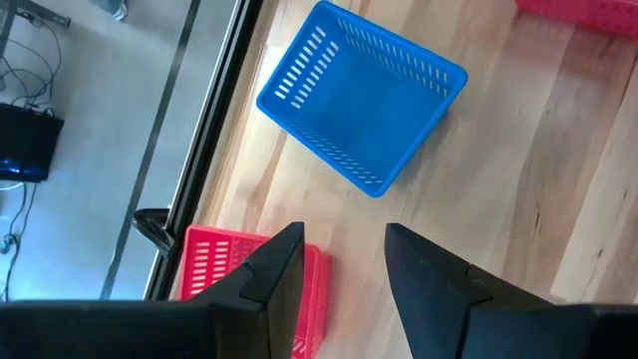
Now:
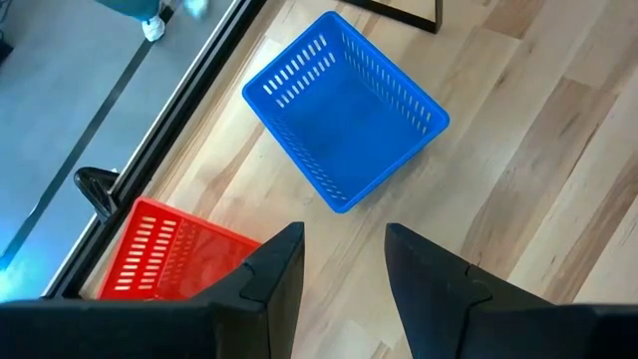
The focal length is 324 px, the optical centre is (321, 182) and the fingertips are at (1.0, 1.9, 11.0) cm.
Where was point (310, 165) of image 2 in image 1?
[337, 157]
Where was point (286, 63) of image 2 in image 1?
[291, 64]
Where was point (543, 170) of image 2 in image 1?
[589, 98]
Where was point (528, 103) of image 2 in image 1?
[555, 31]
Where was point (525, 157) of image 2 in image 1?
[565, 90]
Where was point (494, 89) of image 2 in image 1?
[512, 28]
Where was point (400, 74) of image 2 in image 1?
[404, 42]
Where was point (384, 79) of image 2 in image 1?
[390, 52]
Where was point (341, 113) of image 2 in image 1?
[357, 98]
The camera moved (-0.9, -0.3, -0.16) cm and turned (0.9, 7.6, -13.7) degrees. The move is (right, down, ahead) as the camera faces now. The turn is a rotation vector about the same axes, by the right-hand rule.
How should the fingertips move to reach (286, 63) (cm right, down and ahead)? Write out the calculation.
Same point in image 1: (291, 64)
Lens distortion: small
Without the rotation = (291, 64) rotated by (-0.9, -7.6, 13.7) degrees = (276, 59)
Shift in x = 276 - 286 = -10 px
Pixels from centre = 276 - 321 = -45 px
Depth = (focal length · move right - pixels from centre · move ahead) / shift = (324 · (-0.9) - (-45) · (-0.16)) / (-10) = (-291.6 - 7.2) / (-10) = -298.8 / (-10) = 29.9 cm
Right of the camera = (x - centre x) · depth / focal length = (286 - 321) · 29.9 / 324 = -3.2 cm
Down from the camera = (y - centre y) · depth / focal length = (63 - 182) · 29.9 / 324 = -11.0 cm
Offset = (right, down, depth) - fingertips = (-3.2, -11.0, 29.9) - (1.0, 1.9, 11.0) = (-4.2, -12.9, 18.9) cm
Between the fingers? no
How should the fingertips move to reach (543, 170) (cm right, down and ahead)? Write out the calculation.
Same point in image 1: (589, 98)
Lens distortion: small
Without the rotation = (589, 98) rotated by (-0.9, -7.6, 13.7) degrees = (533, 166)
Shift in x = 533 - 543 = -10 px
Pixels from centre = 533 - 321 = 212 px
Depth = (focal length · move right - pixels from centre · move ahead) / shift = (324 · (-0.9) - 212 · (-0.16)) / (-10) = (-291.6 - (-33.92)) / (-10) = -257.68 / (-10) = 25.8 cm
Right of the camera ≈ 17.9 cm
Down from the camera ≈ -1.0 cm
Offset = (right, down, depth) - fingertips = (17.9, -1.0, 25.8) - (1.0, 1.9, 11.0) = (16.9, -2.9, 14.8) cm
Between the fingers? no
